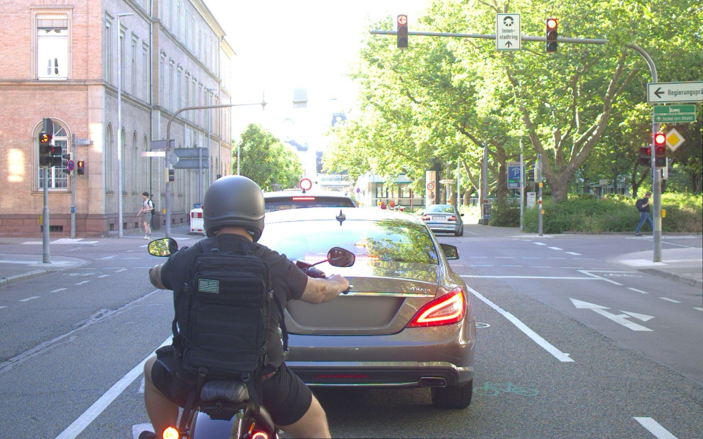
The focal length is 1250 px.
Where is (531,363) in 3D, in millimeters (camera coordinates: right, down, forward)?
(1692, 1368, 11643)

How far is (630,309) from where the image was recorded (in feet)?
58.2

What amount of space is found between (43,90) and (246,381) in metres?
45.3

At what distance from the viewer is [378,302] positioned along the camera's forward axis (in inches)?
312

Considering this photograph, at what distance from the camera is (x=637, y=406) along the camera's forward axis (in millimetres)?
9271

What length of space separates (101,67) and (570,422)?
137 feet

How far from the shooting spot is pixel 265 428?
4.94 meters

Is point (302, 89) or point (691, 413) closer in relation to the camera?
point (691, 413)

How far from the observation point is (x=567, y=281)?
23.8 metres

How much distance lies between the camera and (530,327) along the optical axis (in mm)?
14961

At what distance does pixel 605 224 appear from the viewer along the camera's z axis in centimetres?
5310

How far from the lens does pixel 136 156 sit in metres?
53.9

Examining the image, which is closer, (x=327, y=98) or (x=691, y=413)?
(x=691, y=413)

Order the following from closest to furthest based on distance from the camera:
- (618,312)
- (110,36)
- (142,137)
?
(618,312) < (110,36) < (142,137)

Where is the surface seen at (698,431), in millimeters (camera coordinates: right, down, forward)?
(2321, 1435, 8347)

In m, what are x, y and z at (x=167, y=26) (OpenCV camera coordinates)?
(-8.81, -9.06, 60.67)

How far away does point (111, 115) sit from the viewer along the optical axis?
158 ft

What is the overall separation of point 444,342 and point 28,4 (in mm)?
43287

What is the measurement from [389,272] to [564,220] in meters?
47.8

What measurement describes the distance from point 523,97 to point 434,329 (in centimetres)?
4994

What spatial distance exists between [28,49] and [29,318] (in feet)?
111

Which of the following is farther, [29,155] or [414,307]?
[29,155]

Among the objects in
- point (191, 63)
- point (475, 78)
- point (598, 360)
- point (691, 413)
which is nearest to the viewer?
point (691, 413)
